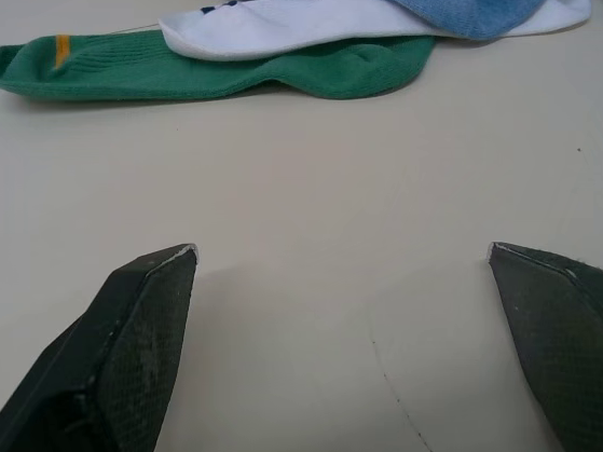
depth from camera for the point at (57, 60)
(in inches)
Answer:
8.5 in
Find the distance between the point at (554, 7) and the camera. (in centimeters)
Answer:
19.5 cm
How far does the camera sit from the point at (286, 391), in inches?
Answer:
3.7 in
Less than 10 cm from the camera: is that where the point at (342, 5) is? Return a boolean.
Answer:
false
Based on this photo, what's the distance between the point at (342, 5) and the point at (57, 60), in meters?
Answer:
0.146 m
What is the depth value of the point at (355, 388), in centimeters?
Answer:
9.3 cm
